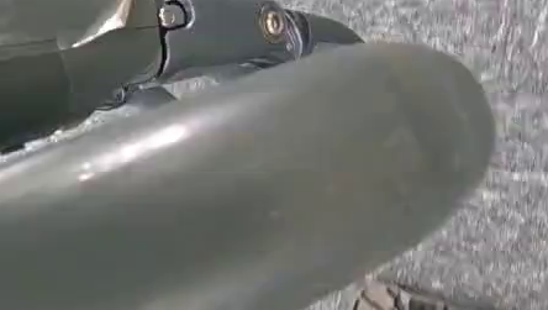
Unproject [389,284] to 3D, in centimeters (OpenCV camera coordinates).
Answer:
(11.6, 13.1, 52.7)

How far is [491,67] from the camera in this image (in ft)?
1.565

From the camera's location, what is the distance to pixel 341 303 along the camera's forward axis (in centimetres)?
56.9

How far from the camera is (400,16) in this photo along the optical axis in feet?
1.706

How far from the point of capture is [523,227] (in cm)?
46.5

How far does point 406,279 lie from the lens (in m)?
0.526

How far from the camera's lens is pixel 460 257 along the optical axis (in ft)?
1.623

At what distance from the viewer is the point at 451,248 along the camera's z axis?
49.9cm

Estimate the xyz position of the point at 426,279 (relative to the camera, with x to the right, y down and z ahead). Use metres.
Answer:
(0.149, 0.123, 0.514)

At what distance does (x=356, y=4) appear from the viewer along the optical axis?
54.4 centimetres

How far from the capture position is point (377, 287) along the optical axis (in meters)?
0.534
